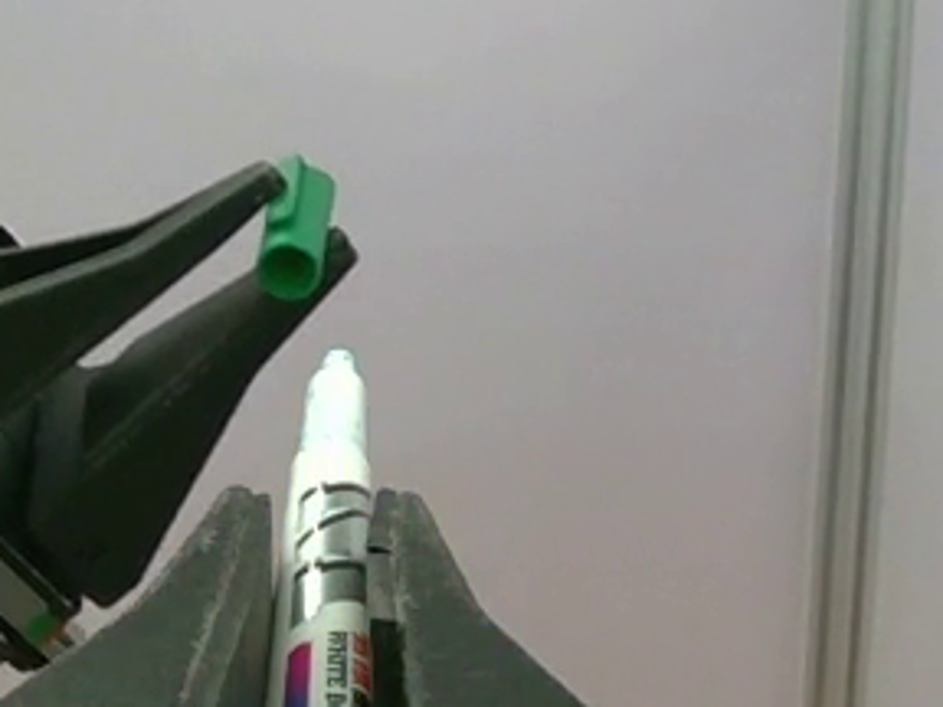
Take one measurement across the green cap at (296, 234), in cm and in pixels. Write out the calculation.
Real span: about 2.4 cm
Endpoints: (283, 300), (310, 166)
Apparent span = sqrt((310 - 283)^2 + (300 - 166)^2) = 137 px
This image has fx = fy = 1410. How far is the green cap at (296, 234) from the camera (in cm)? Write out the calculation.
Distance from the camera = focal length * real span / apparent span = 1410 * 2.4 / 137 = 24.7 cm
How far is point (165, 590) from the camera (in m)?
0.114
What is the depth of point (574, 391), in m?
0.849
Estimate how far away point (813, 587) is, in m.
0.937
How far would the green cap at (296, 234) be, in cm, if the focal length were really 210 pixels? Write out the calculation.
Distance from the camera = focal length * real span / apparent span = 210 * 2.4 / 137 = 3.7 cm
